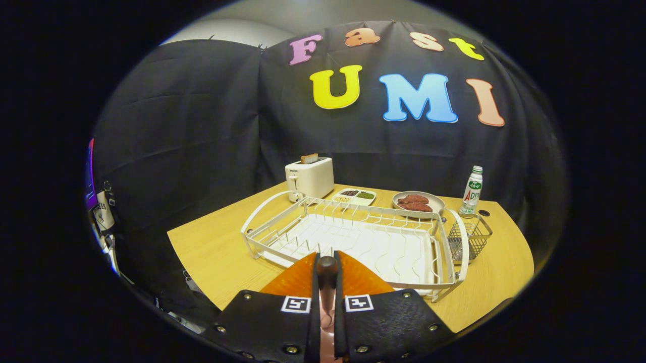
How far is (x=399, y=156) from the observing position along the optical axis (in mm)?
705

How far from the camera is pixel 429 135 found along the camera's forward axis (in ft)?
1.99

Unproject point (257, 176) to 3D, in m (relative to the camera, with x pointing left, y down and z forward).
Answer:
(0.479, -0.089, 1.053)

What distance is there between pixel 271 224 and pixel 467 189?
23.50 inches

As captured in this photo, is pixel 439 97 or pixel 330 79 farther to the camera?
pixel 330 79

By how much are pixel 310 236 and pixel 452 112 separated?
32.02 inches

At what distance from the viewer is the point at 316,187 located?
0.61 m

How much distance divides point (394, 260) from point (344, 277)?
0.787 ft

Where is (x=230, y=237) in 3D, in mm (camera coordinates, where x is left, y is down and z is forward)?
(272, 158, 383)

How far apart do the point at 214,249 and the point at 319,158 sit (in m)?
0.57

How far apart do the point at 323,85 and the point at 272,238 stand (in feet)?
2.94

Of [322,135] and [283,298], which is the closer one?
[283,298]

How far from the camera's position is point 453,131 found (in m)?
0.54

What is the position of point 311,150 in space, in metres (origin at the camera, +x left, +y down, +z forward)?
(0.095, -0.238, 0.901)

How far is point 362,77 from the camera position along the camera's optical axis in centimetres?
66.1

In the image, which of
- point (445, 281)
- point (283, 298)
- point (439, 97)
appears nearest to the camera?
point (283, 298)

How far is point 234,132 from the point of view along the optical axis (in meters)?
0.84

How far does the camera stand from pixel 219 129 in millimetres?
754

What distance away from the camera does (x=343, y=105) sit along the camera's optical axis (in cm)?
75.2

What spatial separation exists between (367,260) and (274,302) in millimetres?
275

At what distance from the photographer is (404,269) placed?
249 millimetres

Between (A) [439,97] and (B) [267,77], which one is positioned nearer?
(A) [439,97]

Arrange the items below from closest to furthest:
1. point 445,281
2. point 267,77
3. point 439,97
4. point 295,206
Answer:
point 445,281, point 295,206, point 439,97, point 267,77
